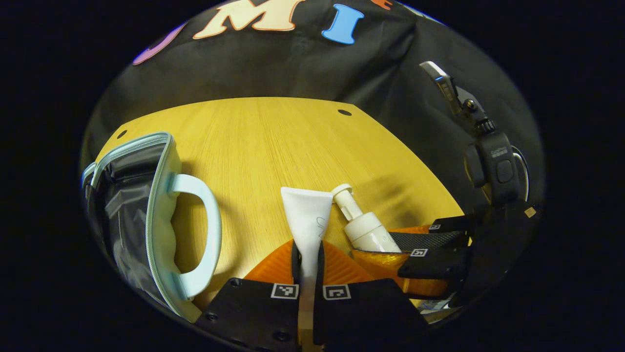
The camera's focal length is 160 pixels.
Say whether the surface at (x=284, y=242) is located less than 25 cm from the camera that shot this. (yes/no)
yes

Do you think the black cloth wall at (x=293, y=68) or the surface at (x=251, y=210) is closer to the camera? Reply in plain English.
Weighing the black cloth wall at (x=293, y=68) against the surface at (x=251, y=210) for camera distance, the nearer is the surface at (x=251, y=210).

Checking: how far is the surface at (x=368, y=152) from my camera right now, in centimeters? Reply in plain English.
The surface at (x=368, y=152) sits 35.3 cm from the camera.

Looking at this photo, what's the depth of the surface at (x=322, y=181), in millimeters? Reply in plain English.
The distance from the camera to the surface at (x=322, y=181) is 253 mm.

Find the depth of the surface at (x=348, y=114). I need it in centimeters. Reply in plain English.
Seen from the camera, the surface at (x=348, y=114) lies at a depth of 52.9 cm.

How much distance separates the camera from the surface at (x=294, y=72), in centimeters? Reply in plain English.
The surface at (x=294, y=72) has a depth from the camera of 45.7 cm.

